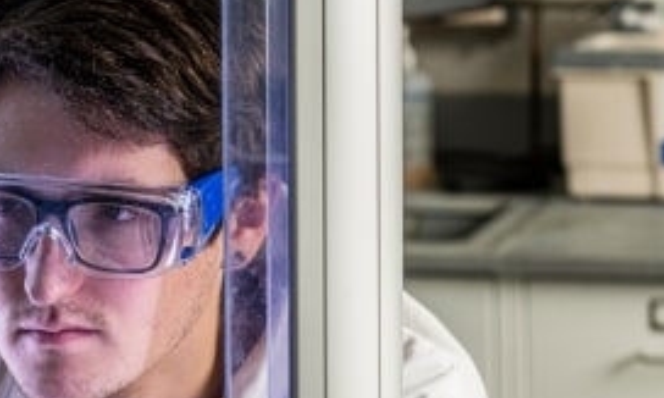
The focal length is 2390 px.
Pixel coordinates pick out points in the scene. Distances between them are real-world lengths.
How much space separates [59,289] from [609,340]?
2.10 m

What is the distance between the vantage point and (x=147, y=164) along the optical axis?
1.00 m

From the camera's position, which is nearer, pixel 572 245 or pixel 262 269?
pixel 262 269

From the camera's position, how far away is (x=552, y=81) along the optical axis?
371 cm

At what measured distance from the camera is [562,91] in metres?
3.41

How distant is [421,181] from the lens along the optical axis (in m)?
3.57

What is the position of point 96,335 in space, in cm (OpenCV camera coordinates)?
(-10, 6, 101)

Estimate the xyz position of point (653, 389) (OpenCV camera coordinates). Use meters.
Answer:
(0.41, 0.24, 3.04)

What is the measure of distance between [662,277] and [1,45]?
2.08m

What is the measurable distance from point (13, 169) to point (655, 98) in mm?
2434

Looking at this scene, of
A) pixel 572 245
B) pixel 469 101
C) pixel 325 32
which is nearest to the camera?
pixel 325 32

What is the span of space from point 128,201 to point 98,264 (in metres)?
0.03

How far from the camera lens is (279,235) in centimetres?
91

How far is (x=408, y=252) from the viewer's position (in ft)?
10.0

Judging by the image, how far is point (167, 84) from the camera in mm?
996

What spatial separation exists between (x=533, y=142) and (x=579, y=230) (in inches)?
18.9

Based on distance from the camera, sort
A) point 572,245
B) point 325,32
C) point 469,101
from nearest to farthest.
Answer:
point 325,32
point 572,245
point 469,101

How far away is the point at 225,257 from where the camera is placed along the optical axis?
3.01ft

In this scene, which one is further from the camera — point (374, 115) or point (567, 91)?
point (567, 91)

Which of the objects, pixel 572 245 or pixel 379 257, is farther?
pixel 572 245

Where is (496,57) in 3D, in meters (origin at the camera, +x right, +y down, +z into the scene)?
(0.25, -0.22, 3.71)

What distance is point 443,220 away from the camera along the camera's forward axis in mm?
3451

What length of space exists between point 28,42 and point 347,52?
0.17m
